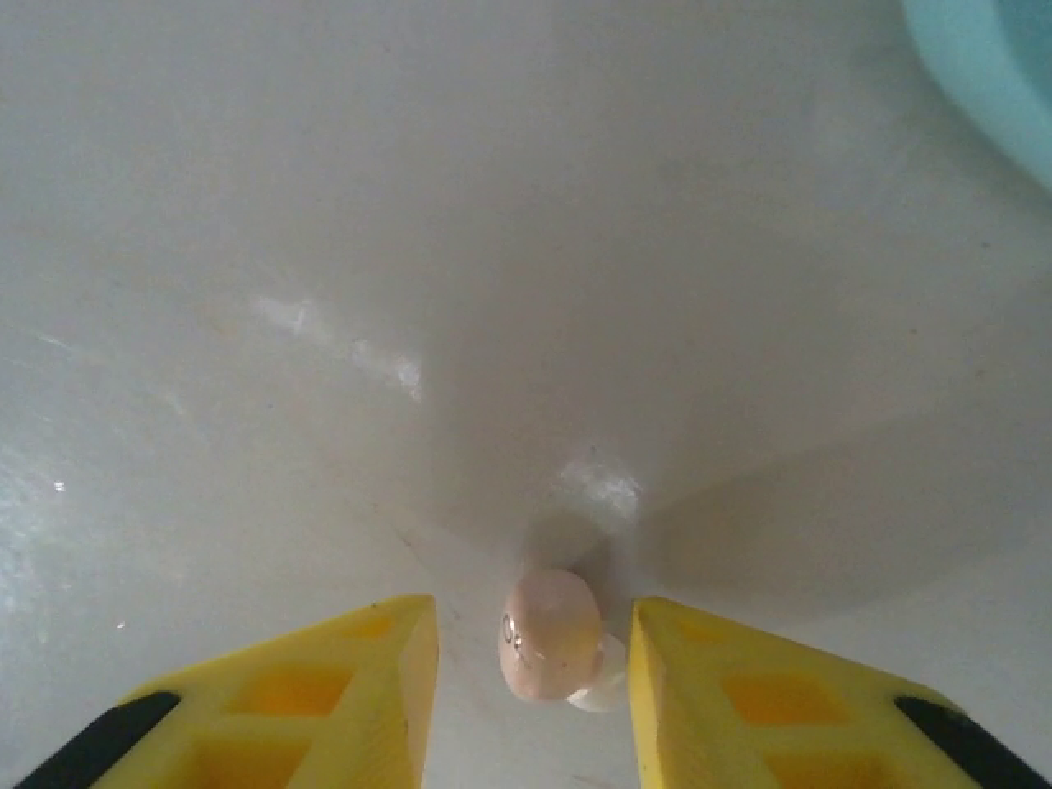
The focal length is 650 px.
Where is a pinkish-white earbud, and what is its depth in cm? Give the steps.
Pixel: (556, 650)
Edges: (561, 571), (561, 699)
Size in the image = 699 - 571 = 128 px
Real size ≈ 1.8 cm
Distance from the camera = focal length · real size / size in the image = 650 · 1.8 / 128 = 9.1 cm
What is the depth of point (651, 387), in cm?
8.4
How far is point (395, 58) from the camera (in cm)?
7.1
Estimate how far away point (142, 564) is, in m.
0.12
